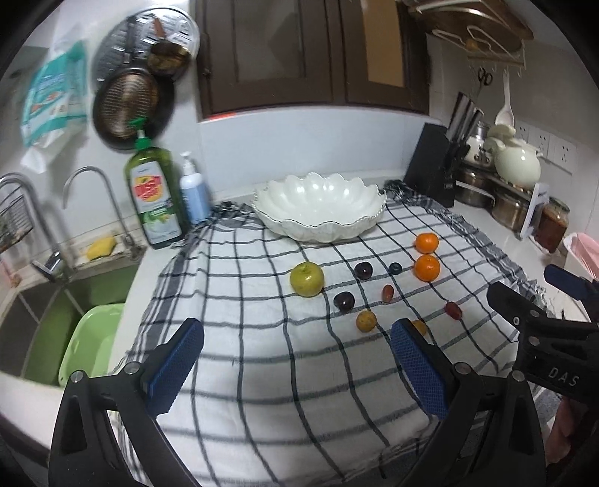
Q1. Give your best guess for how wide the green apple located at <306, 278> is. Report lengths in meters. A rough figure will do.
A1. 0.05 meters

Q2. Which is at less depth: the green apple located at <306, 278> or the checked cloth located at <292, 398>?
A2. The checked cloth

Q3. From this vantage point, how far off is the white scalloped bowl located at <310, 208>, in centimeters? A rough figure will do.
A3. 55 centimeters

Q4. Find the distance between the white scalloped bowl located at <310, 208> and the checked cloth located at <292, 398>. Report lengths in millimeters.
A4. 431 millimeters

